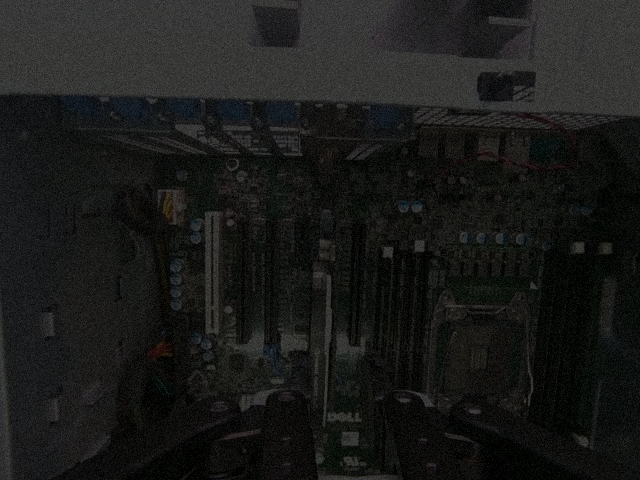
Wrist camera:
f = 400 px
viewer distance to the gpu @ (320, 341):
21.5 centimetres
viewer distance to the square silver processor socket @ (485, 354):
29.7 centimetres
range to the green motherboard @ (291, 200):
28.1 centimetres
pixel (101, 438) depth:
20.8 centimetres
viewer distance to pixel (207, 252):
26.9 centimetres
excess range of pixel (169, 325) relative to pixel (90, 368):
7.4 centimetres
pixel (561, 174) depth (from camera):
28.4 centimetres
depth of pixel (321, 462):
30.4 centimetres
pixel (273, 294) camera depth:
28.7 centimetres
